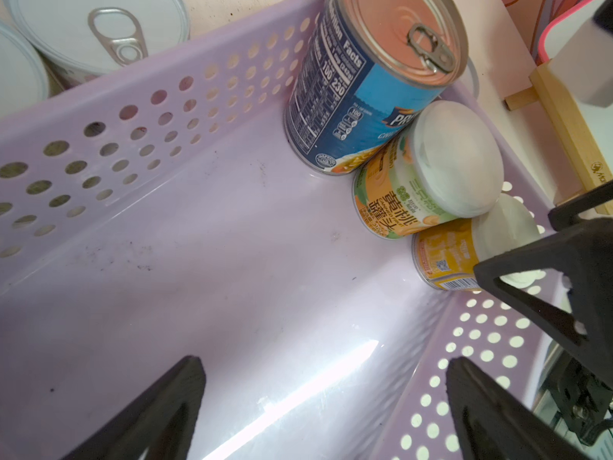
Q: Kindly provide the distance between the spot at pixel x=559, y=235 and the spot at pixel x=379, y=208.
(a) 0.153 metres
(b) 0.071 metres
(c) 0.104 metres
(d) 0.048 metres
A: c
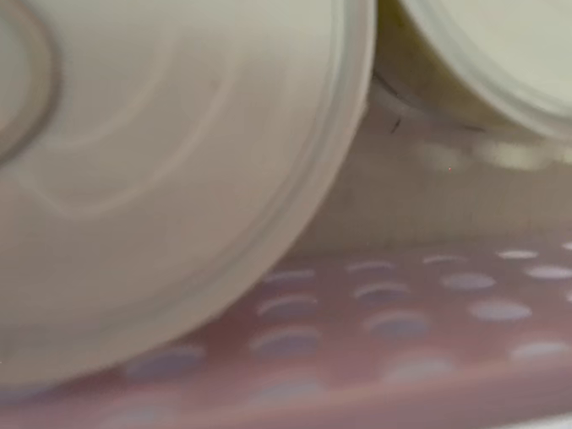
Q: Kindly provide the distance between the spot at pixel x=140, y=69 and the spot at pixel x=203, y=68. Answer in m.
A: 0.006 metres.
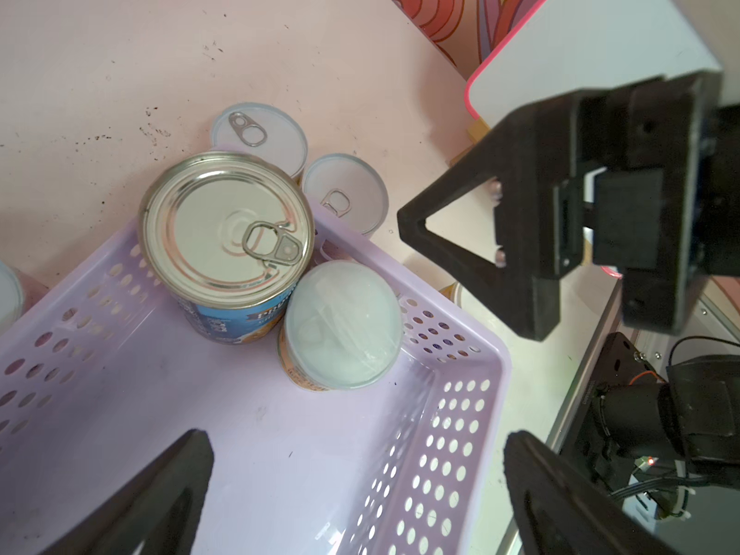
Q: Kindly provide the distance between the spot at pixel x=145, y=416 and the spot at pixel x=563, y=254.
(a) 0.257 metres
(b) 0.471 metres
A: a
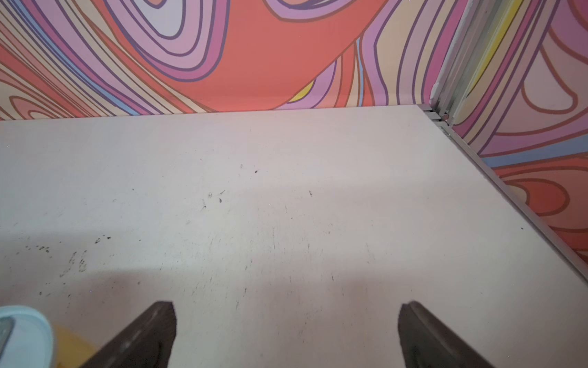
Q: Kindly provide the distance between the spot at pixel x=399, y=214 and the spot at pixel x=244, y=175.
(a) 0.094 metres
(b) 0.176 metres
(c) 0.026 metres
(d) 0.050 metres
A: b
